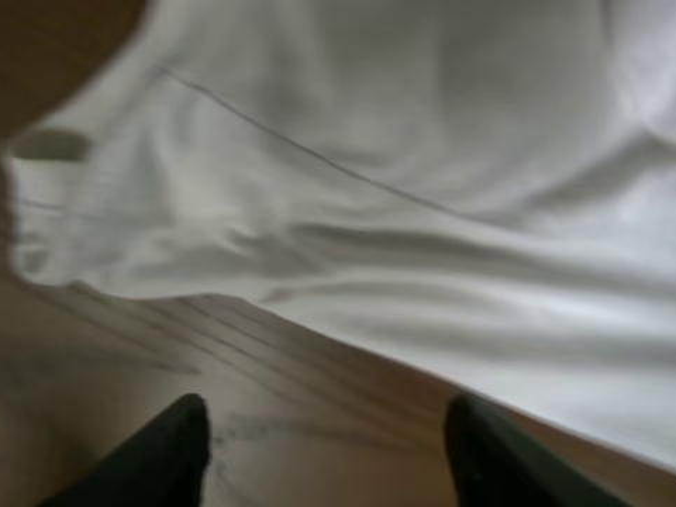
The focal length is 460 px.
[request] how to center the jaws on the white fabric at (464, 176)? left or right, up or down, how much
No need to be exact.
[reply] 5 cm right and 2 cm up to line up with the white fabric.
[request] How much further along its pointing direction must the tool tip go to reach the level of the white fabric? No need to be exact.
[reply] Approx. 9 cm.
